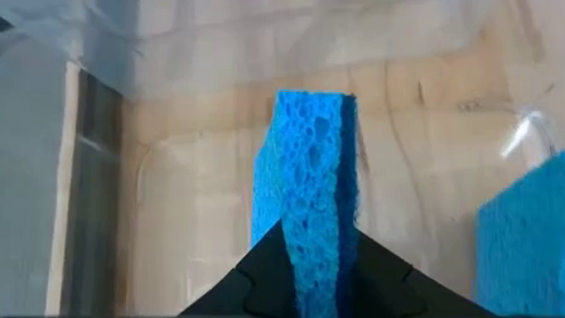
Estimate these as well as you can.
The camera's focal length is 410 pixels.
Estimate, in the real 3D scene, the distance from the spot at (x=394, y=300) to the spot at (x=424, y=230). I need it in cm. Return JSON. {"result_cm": 15.1}
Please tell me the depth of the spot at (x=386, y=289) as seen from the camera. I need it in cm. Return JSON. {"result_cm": 6.6}
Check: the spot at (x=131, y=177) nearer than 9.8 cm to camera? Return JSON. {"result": false}
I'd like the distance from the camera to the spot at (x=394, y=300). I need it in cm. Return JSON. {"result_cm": 6.3}
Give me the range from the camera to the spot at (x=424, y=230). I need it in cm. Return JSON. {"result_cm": 20.3}
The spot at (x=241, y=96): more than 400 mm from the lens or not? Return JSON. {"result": false}
